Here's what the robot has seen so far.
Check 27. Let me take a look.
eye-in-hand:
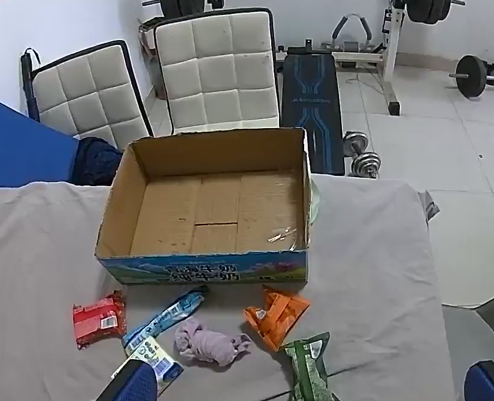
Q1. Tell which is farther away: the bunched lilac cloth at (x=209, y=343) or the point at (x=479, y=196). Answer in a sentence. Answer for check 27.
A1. The point at (x=479, y=196) is more distant.

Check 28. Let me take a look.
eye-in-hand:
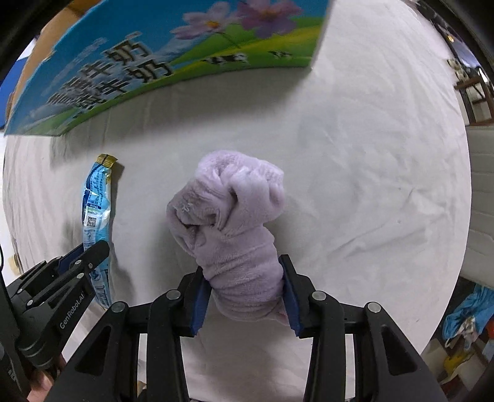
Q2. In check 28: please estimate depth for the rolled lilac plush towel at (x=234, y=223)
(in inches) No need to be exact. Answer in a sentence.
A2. The depth is 3 inches.

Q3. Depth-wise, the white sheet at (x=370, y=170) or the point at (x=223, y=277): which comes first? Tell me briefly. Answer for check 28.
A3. The point at (x=223, y=277), it seems.

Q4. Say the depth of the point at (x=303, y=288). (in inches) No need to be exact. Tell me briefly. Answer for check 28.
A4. 3 inches, roughly.

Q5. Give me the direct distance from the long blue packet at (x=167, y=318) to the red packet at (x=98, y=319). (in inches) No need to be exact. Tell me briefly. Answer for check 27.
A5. 5 inches

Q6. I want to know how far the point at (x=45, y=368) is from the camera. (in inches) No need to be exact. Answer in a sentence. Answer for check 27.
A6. The camera is 20 inches from the point at (x=45, y=368).

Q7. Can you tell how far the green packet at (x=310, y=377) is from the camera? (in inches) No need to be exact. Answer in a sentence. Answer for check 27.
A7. It's 17 inches away.

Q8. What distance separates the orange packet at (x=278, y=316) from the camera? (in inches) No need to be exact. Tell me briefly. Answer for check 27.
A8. Maybe 19 inches.

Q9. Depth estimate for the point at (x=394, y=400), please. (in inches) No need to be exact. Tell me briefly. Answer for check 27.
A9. Depth: 17 inches.

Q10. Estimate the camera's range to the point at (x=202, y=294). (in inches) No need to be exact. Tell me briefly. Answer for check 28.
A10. Around 3 inches.

